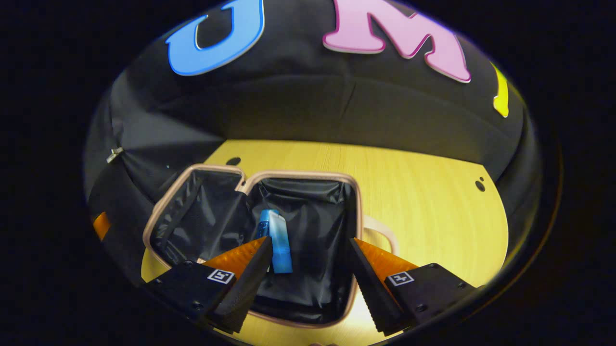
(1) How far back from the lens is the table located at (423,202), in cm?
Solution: 30.6
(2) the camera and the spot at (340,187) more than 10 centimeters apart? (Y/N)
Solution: Y
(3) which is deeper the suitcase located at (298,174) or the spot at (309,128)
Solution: spot at (309,128)
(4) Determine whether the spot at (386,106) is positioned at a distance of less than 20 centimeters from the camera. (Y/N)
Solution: N
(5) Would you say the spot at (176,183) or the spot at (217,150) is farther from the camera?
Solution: spot at (217,150)
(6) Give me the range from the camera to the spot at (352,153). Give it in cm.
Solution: 45.8
